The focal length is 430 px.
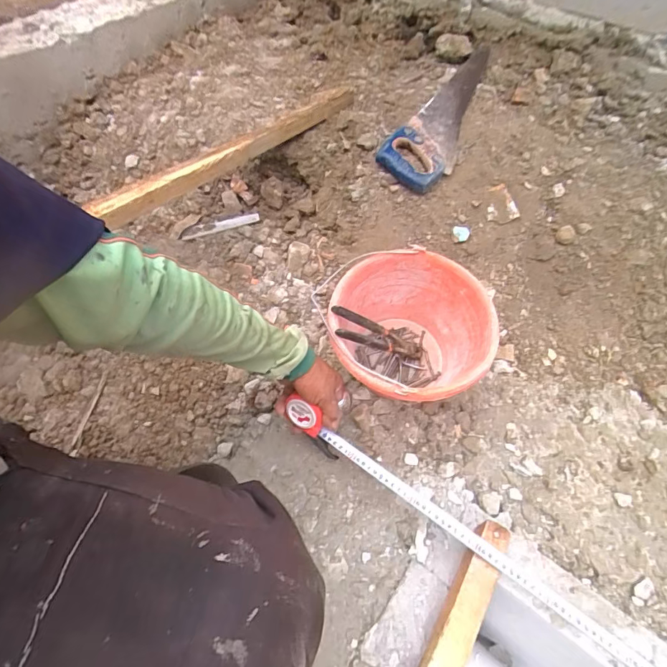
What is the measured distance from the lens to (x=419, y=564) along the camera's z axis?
1.902 feet

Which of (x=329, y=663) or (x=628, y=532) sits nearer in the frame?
(x=329, y=663)

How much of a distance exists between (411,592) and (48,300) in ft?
1.76

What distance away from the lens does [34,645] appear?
0.23m

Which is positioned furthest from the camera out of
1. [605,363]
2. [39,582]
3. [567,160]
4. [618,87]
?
[618,87]

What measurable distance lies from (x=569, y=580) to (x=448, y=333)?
393mm

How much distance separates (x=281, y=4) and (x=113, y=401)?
1071 mm

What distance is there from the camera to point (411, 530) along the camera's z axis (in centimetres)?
60.2

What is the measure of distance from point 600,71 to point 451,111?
0.41 meters

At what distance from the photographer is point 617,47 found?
0.99 metres

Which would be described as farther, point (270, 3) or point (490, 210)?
point (270, 3)

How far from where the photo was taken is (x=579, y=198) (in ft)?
2.70

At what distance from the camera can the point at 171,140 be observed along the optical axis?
86.4cm

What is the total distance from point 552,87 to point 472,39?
10.07 inches

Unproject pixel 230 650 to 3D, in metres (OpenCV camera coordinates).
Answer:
(-0.051, 0.156, 0.209)

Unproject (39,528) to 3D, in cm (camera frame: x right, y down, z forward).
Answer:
(-18.3, 12.2, 26.5)

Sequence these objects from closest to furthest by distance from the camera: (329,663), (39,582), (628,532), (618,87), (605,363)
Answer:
1. (39,582)
2. (329,663)
3. (628,532)
4. (605,363)
5. (618,87)

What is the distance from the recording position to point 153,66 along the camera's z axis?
0.93 metres

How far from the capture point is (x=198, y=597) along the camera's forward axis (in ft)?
0.72

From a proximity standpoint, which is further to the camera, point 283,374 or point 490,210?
point 490,210

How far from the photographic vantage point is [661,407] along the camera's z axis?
2.375ft

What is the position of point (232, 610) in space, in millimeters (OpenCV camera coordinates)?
(-52, 142, 218)

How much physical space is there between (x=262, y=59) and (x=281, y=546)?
105.6cm
